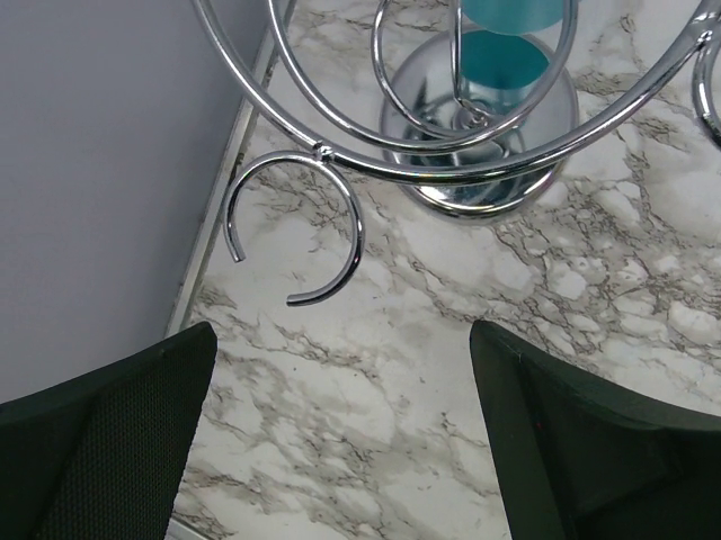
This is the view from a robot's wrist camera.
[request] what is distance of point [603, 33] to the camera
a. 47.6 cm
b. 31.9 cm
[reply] b. 31.9 cm
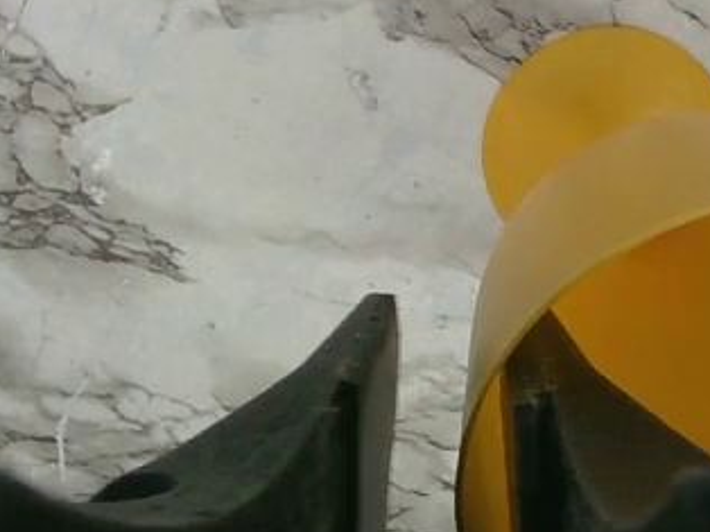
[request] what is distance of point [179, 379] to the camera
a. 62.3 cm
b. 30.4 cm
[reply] b. 30.4 cm
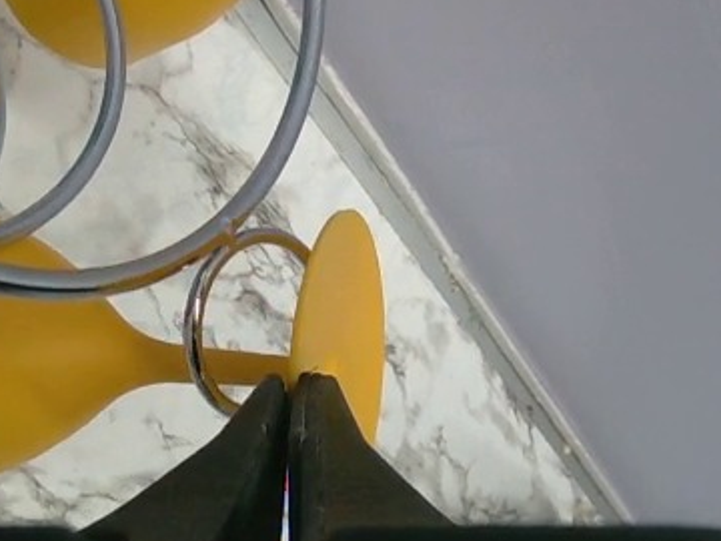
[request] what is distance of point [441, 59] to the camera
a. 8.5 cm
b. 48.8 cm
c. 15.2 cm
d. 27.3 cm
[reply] b. 48.8 cm
